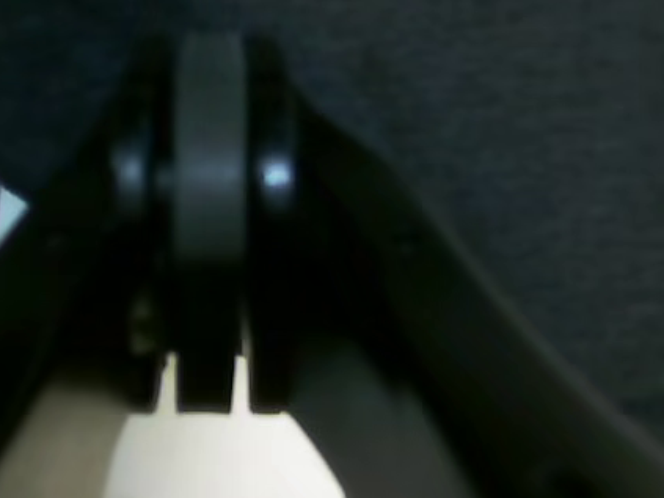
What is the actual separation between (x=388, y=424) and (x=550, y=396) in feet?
0.05

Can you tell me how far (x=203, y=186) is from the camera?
0.09 metres

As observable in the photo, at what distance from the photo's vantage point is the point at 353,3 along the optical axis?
0.614 feet

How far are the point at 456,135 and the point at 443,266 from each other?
11.6 centimetres

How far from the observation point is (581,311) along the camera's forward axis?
20.2 cm

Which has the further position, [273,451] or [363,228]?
[273,451]

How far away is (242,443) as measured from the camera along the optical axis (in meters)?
0.20

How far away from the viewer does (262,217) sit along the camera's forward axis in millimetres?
95

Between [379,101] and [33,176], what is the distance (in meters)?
0.08

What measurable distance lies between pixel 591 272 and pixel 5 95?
0.443 ft

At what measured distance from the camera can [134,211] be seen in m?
0.09

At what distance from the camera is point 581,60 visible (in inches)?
7.68

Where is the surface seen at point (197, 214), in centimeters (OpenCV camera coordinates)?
(-1.5, -0.4, 9.2)

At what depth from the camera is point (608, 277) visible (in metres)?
0.20

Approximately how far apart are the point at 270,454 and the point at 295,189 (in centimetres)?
11.6

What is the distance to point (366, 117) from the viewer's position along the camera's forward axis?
190 millimetres

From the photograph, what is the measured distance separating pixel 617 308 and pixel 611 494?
0.15 m

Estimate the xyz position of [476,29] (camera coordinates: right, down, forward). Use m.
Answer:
(0.031, -0.049, 0.191)

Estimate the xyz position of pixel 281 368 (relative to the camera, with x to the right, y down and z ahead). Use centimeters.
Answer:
(-0.6, 1.4, 10.5)
